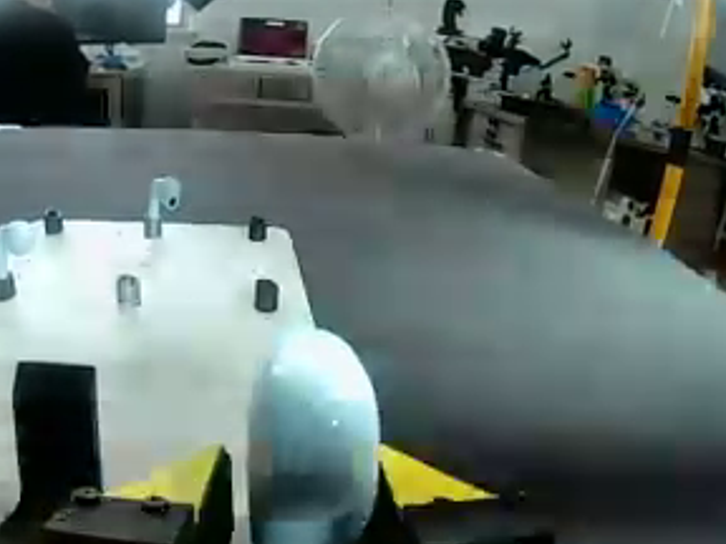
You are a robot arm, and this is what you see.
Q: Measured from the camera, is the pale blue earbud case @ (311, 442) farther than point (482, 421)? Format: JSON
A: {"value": false}
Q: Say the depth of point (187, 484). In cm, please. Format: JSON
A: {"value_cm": 9.9}
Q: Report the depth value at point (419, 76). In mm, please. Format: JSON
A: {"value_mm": 1179}
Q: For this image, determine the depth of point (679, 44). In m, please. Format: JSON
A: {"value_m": 2.765}
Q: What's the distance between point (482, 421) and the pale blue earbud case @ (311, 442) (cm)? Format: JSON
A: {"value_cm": 10.9}
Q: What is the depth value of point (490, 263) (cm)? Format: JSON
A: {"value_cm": 33.2}
